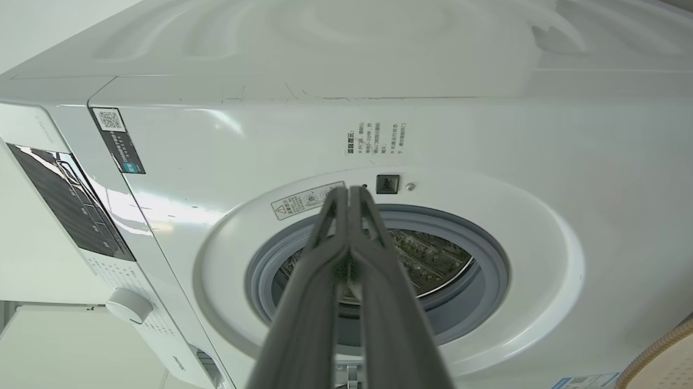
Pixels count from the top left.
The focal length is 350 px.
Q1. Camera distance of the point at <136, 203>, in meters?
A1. 0.337 m

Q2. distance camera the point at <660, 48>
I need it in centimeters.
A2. 35.5 cm

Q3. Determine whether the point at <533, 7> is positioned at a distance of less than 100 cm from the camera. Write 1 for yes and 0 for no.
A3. 1

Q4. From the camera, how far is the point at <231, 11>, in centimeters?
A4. 47.6 cm

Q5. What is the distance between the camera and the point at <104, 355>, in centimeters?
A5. 127.9 cm

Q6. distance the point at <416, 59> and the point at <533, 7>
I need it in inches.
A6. 12.3 in

